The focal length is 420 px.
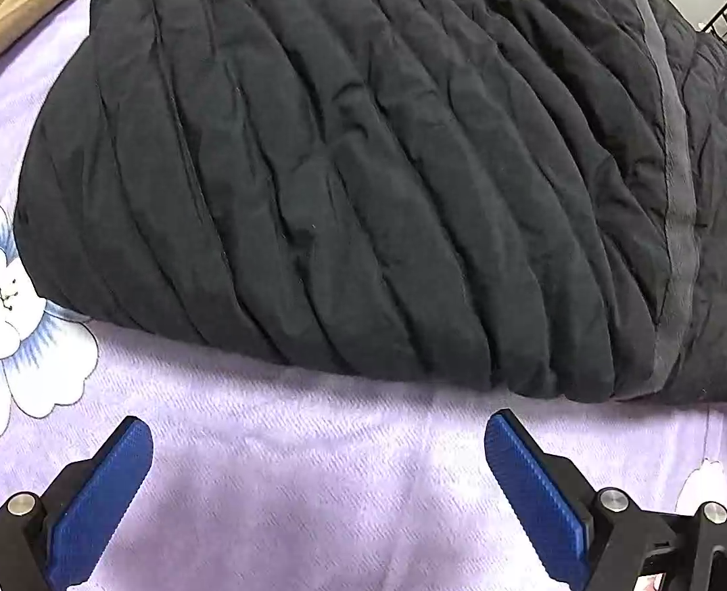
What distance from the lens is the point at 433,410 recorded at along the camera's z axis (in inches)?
6.64

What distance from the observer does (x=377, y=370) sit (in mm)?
139

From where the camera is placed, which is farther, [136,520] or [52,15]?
[52,15]

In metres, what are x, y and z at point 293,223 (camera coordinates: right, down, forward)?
(-0.021, -0.022, 0.125)

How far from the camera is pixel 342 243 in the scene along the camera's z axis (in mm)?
128

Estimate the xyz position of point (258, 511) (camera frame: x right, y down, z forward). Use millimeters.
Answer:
(-42, 90, 151)

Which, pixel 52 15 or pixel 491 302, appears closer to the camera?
pixel 491 302

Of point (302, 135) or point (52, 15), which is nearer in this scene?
point (302, 135)

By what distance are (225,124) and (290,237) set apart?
4.5cm

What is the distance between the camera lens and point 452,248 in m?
0.131

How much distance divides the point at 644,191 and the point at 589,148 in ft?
0.119

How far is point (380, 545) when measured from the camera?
0.503ft

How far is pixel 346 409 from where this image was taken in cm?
16.4

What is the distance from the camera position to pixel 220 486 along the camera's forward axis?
151 millimetres

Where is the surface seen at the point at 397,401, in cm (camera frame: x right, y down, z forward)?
(1.4, 4.4, 16.7)

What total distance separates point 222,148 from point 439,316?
88 millimetres

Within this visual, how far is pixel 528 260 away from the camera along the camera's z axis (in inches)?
5.28

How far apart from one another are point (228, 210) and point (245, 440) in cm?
9.3

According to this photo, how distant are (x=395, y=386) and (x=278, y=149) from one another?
0.103 m

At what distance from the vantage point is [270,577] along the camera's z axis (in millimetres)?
144

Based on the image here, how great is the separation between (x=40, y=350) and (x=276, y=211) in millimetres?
140
